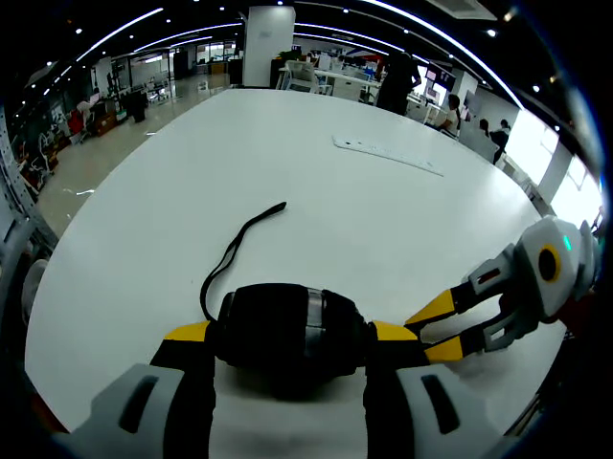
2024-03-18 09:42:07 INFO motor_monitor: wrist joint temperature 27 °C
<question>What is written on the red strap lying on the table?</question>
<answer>The strap on the table is black, not red, and no writing is visible on it.</answer>
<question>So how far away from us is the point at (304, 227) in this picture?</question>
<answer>Approximately 22.6 centimeters.</answer>
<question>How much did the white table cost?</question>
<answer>Can't tell from a photo</answer>
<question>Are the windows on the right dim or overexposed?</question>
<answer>Overexposed</answer>
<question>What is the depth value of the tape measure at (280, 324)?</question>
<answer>Maybe 8.4 centimeters.</answer>
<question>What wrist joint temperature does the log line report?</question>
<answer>The log line reports a wrist joint temperature of 27 °C.</answer>
